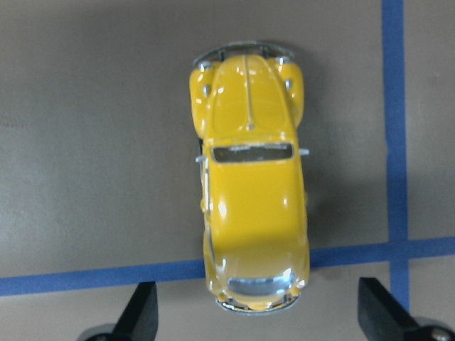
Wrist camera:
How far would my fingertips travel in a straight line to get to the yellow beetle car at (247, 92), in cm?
~9.4 centimeters
